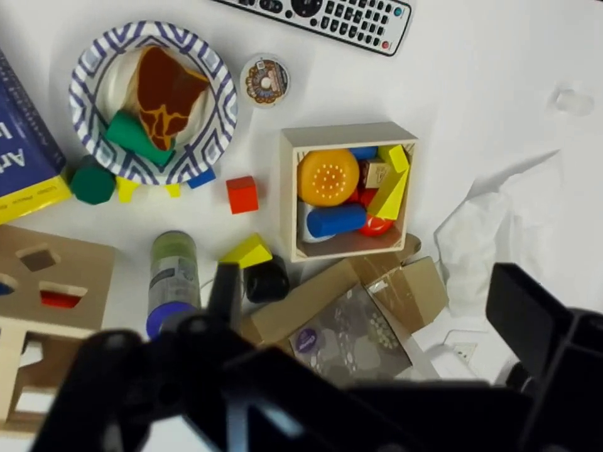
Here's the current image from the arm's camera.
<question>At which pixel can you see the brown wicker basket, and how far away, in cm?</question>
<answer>I don't see a brown wicker basket.</answer>
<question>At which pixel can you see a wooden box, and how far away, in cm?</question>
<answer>[10, 352], 39.3 cm</answer>
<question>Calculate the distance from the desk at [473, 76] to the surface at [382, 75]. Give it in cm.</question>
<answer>10.9 cm</answer>
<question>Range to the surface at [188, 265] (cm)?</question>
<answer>46.8 cm</answer>
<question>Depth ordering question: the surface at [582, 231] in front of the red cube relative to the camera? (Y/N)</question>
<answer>N</answer>
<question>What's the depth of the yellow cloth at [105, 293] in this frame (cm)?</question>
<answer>The camera can't see the yellow cloth from here.</answer>
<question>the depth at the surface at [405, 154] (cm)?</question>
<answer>48.9 cm</answer>
